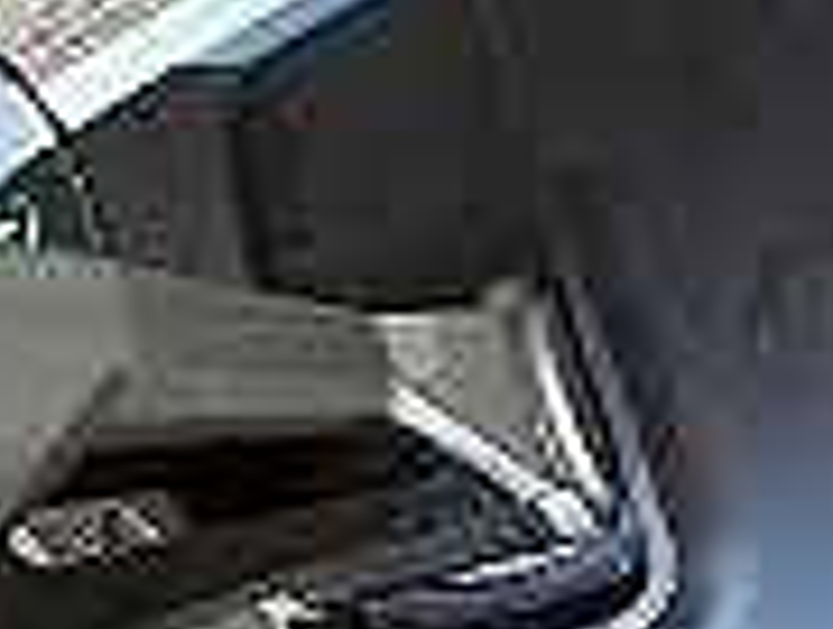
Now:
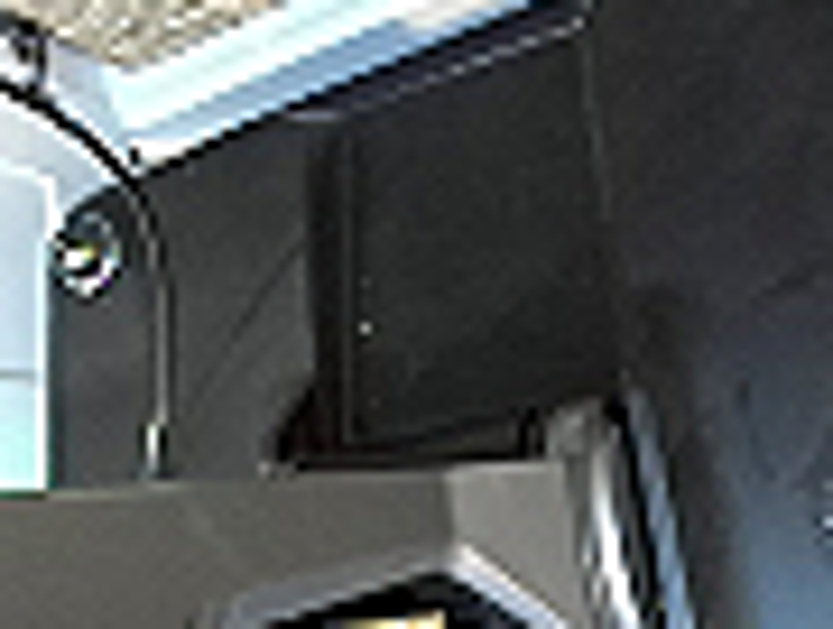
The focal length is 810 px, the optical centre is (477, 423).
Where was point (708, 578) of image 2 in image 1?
[660, 433]
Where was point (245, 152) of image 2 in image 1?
[163, 107]
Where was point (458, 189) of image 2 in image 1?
[372, 113]
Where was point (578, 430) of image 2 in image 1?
[513, 296]
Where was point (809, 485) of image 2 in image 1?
[745, 329]
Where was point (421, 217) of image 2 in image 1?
[340, 146]
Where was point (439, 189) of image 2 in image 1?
[354, 116]
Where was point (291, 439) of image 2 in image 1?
hidden
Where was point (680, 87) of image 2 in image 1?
out of view
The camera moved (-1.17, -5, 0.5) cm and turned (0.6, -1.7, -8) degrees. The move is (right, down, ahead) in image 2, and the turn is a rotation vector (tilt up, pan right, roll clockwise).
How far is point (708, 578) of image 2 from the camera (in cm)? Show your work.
Match in image 1: (660, 433)
Lens distortion: small
Corrected for the turn = (660, 433) rotated by (-0.6, 1.7, 8) degrees = (682, 469)
Parallax in y = 469 - 578 = -109 px
Pixels from centre = 469 - 423 = 46 px
Depth = (focal length * move down - pixels from centre * move ahead) / parallax = (810 * (-5) - 46 * 0.5) / (-109) = (-4050 - 23) / (-109) = -4073 / (-109) = 37.4 cm
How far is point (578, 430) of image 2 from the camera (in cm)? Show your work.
Match in image 1: (513, 296)
Lens distortion: small
Corrected for the turn = (513, 296) rotated by (-0.6, 1.7, 8) degrees = (554, 312)
Parallax in y = 312 - 430 = -118 px
Pixels from centre = 312 - 423 = -111 px
Depth = (focal length * move down - pixels from centre * move ahead) / parallax = (810 * (-5) - (-111) * 0.5) / (-118) = (-4050 - (-55.5)) / (-118) = -3994.5 / (-118) = 33.9 cm
